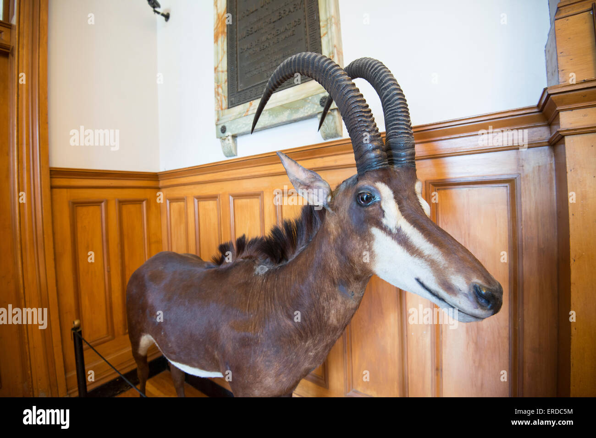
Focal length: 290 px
The estimated depth of the taxidermy sable antelope from the camera is 98.8 cm.
The estimated depth of the spot at pixel (488, 193) from the camera is 116.8 cm.
The estimated depth of the spot at pixel (312, 335) from the camera is 96.9 cm.
The estimated depth of the spot at pixel (491, 58) from the camera is 113.8 cm.
The estimated depth of the spot at pixel (475, 8) from the camera is 115.9 cm.
